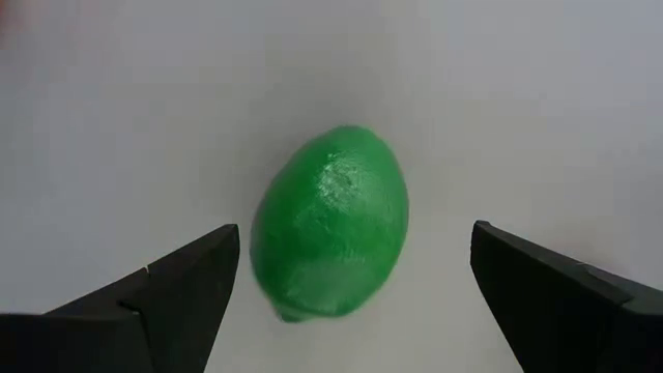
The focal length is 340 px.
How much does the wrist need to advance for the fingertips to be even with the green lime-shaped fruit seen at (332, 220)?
2.6 cm ahead.
